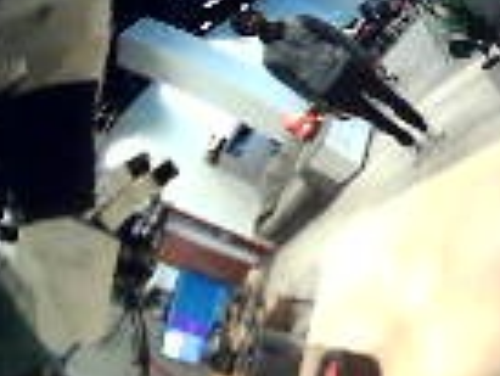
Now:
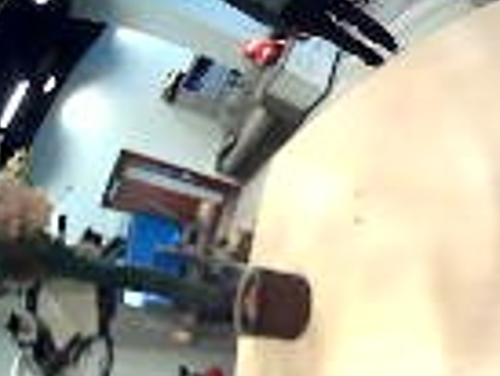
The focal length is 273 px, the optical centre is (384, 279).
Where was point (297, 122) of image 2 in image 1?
[332, 193]
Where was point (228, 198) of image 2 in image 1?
[262, 261]
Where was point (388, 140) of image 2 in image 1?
[445, 249]
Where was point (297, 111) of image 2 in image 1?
[333, 183]
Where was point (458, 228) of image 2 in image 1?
out of view
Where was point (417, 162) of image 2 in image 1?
[472, 273]
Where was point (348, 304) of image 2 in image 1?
out of view
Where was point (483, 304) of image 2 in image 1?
out of view
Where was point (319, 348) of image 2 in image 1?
out of view
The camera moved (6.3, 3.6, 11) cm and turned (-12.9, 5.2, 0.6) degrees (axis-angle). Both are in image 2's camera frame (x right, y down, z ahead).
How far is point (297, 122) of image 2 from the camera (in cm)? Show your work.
Match in image 1: (332, 193)
Lens distortion: too large to triangulate
Depth by eye ≈ 260.9 cm
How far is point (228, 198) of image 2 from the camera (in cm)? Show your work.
Match in image 1: (262, 261)
Lens distortion: too large to triangulate
Depth by eye ≈ 376.9 cm
